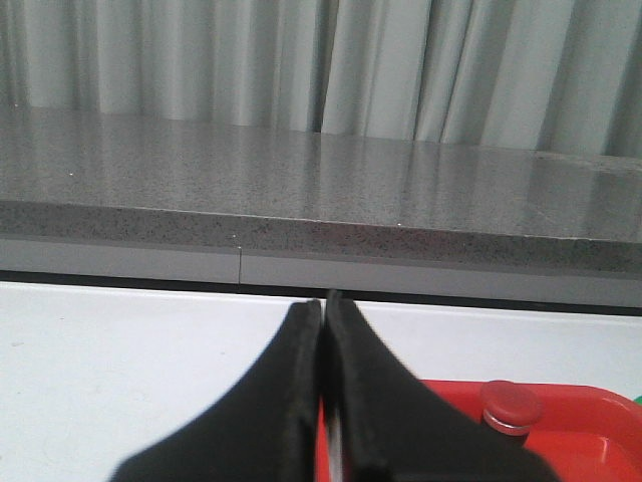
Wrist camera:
- Would you say the surface at (102,376) or the surface at (388,330) is farther from the camera? Tell me briefly.
- the surface at (388,330)
- Measure how far the surface at (11,429) and the surface at (621,405) are from each other. Answer in a sentence.
- It comes to 464 millimeters.
- How long would a straight line from the surface at (102,376) to the surface at (180,192) be? Tell me briefly.
- ~250 millimeters
- Can you estimate how far the surface at (388,330) is from the surface at (350,281)? Tell me briefly.
- About 82 millimeters.
- What's the front-to-back distance from the surface at (11,429) to the surface at (180,192), relative to the camera? Tell me briefly.
- 249 millimeters farther.
- From the camera, how far is the surface at (621,405)? Answer in a sentence.
- I'd say 394 millimeters.
